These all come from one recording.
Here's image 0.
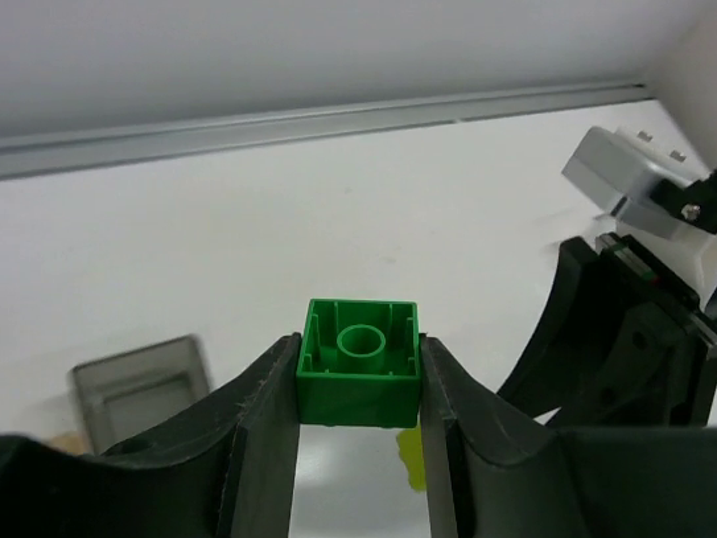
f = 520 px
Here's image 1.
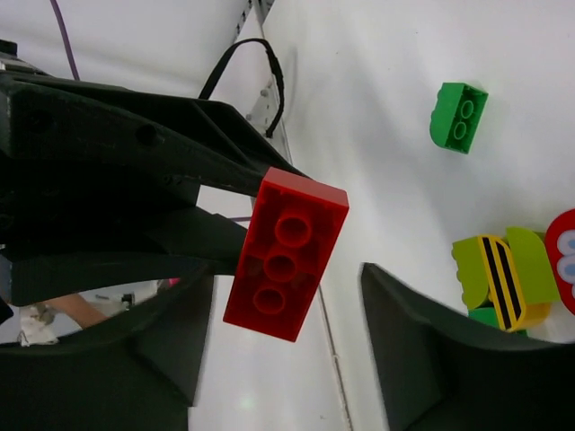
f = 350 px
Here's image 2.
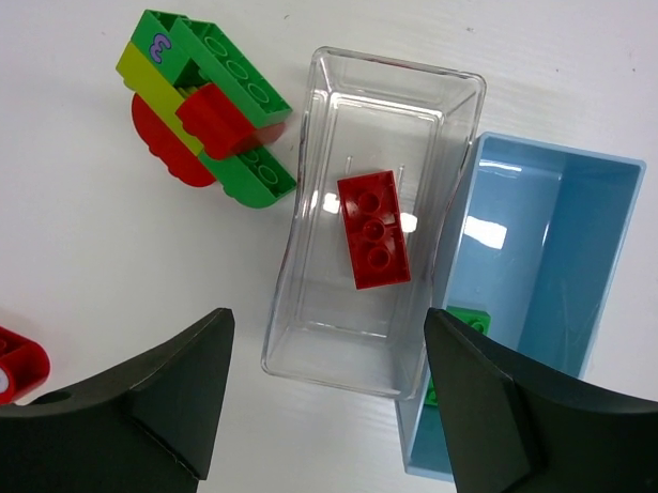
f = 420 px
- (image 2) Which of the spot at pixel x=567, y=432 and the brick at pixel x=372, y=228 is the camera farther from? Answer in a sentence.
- Out of the spot at pixel x=567, y=432 and the brick at pixel x=372, y=228, the one further from the camera is the brick at pixel x=372, y=228.
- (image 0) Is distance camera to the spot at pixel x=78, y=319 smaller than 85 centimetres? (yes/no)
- yes
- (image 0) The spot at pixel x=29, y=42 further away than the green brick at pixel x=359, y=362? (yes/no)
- yes
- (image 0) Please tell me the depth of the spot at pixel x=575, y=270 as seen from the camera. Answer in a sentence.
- The image puts the spot at pixel x=575, y=270 at a depth of 24.8 centimetres.
